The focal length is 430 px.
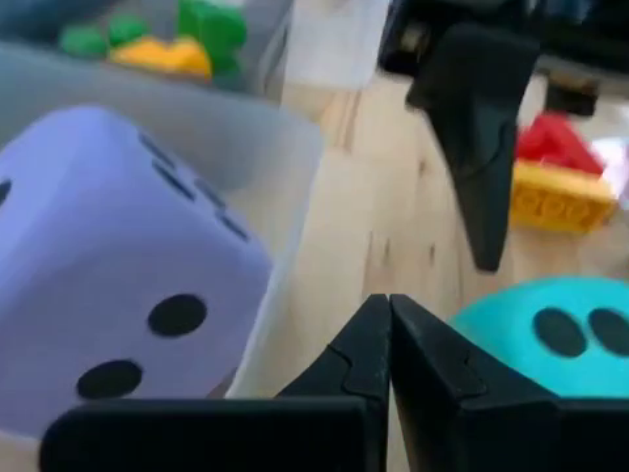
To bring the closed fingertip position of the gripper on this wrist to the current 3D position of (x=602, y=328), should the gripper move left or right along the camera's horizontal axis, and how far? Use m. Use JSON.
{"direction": "right", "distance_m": 0.068}

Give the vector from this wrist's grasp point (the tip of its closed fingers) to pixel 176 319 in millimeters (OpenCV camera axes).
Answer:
(-60, 4, 20)

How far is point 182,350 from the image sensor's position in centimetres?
13.2

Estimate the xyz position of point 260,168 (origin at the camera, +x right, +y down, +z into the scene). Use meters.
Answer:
(-0.026, -0.033, 0.214)

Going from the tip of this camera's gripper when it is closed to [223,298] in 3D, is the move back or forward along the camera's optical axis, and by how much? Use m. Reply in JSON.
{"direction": "forward", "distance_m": 0.023}

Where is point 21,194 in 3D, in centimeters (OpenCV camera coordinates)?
(-7.4, -1.0, 11.4)

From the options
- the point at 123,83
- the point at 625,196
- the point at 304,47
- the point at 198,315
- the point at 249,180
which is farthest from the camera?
the point at 304,47

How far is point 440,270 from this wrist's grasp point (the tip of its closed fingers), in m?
0.140

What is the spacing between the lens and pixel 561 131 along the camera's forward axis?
0.928ft

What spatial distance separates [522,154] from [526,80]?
0.176 meters

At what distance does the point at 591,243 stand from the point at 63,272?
285mm

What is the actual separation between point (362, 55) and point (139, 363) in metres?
0.345

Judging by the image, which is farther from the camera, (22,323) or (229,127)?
(229,127)

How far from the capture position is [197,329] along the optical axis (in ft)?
0.431

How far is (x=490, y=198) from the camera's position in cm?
14.0

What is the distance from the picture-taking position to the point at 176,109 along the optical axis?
0.195m

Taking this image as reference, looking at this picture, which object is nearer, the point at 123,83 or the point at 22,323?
the point at 22,323

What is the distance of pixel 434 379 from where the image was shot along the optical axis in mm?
65

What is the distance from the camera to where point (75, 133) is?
11.8 cm

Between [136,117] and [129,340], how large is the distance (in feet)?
0.384

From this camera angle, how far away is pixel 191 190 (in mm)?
134

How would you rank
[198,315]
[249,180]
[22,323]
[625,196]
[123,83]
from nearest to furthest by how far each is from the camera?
1. [22,323]
2. [198,315]
3. [123,83]
4. [249,180]
5. [625,196]

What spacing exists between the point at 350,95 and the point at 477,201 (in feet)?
0.754

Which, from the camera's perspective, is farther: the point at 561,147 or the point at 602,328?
the point at 561,147

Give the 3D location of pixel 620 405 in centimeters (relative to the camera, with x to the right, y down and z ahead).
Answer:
(2.6, 1.4, 3.3)

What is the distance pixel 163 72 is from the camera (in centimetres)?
19.7

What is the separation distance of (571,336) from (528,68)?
8.5 cm
